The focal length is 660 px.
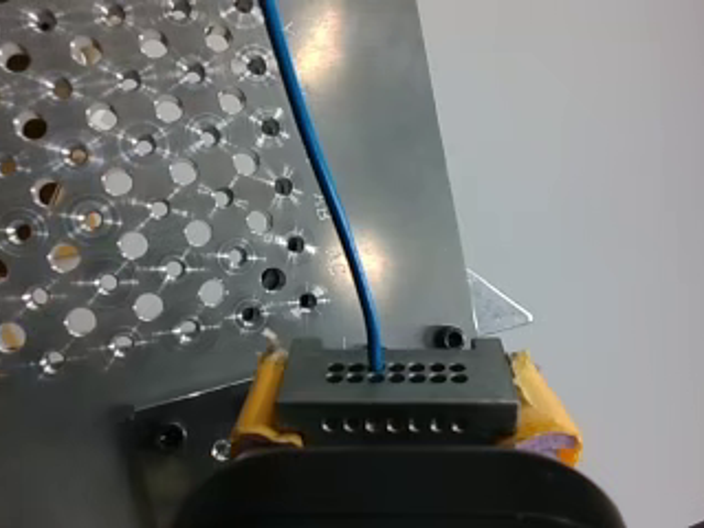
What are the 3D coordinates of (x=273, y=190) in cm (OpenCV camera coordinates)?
(-2.6, -2.5, 22.5)

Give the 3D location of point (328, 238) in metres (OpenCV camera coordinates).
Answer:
(-0.008, -0.009, 0.230)

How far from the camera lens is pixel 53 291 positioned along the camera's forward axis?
205 millimetres

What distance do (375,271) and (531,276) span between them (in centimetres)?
9.9

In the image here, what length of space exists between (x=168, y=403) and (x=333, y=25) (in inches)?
5.41

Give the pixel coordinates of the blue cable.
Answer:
[339, 221]

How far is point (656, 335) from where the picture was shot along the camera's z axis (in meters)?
0.326

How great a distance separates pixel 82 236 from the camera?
208 millimetres

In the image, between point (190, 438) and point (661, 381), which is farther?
point (661, 381)

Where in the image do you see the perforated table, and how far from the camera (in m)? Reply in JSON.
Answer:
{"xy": [47, 199], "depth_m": 0.205}

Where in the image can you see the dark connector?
(394, 381)

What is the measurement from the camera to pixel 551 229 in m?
0.308

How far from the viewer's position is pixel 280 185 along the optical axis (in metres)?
0.225

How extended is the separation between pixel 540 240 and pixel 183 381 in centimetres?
17.4

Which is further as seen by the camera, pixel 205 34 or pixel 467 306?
pixel 467 306

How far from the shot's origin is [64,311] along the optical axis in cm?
20.6

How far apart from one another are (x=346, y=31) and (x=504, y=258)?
123mm

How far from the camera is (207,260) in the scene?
8.59 inches

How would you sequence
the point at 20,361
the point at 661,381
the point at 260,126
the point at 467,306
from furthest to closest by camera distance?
the point at 661,381
the point at 467,306
the point at 260,126
the point at 20,361

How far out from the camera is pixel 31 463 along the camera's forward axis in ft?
0.670
